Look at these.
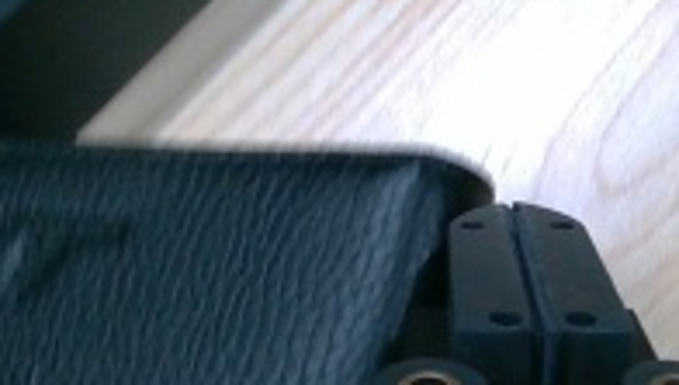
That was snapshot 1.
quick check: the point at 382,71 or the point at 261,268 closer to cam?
Should be the point at 261,268.
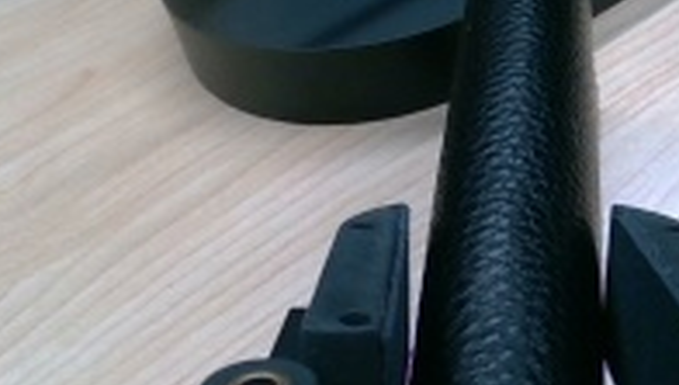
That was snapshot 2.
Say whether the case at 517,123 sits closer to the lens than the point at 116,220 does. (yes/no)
Yes
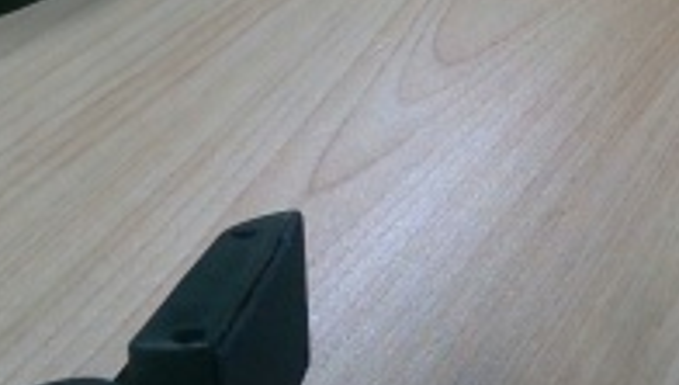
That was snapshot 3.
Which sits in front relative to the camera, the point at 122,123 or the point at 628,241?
The point at 628,241, it seems.
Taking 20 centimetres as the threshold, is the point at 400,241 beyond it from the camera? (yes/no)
No
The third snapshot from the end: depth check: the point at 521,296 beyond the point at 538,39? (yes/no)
No
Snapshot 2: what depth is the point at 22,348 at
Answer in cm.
22.0 centimetres.
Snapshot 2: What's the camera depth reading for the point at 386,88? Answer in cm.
Estimated at 25.1 centimetres.
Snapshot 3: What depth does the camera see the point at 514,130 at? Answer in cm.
Roughly 16.2 centimetres.
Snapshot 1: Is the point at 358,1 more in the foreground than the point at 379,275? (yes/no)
No
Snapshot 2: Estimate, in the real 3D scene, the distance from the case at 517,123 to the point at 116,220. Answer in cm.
The distance is about 16.7 centimetres.
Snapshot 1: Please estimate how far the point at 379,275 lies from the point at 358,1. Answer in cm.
My estimate is 7.7 centimetres.
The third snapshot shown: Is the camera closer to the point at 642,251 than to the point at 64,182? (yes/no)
Yes
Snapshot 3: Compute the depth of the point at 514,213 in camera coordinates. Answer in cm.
Somewhere near 14.8 centimetres.
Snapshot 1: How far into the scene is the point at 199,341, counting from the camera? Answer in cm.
Around 11.0 centimetres.
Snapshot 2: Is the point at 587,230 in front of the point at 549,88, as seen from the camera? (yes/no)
Yes
